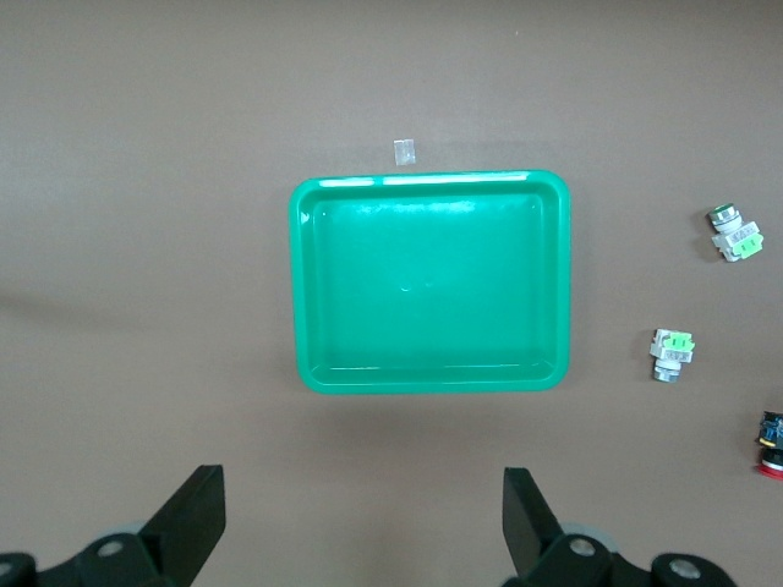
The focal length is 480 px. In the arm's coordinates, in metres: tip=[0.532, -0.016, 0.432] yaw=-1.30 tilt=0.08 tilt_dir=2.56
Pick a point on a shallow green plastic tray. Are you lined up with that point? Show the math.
Shallow green plastic tray: pixel (433, 275)
Going straight down, the gripper lands at: (407, 299)
Gap right in the picture ≈ 0.033 m
Gap up in the picture ≈ 0.030 m
Picture right, in the arm's axes = (cos(yaw), sin(yaw)) = (cos(-1.30), sin(-1.30)) = (0.267, -0.964)
Picture up, in the arm's axes = (-sin(yaw), cos(yaw)) = (0.964, 0.267)
Move = gap right × picture right + gap up × picture up = 0.033 × (0.267, -0.964) + 0.030 × (0.964, 0.267) = (0.038, -0.024) m
New position = tip + move = (0.532, -0.016) + (0.038, -0.024) = (0.570, -0.040) m
Length of the move = √(0.038² + (-0.024)²) = 0.045 m
Lined up (within 0.02 m)? 0.045 ≥ 0.02, so no
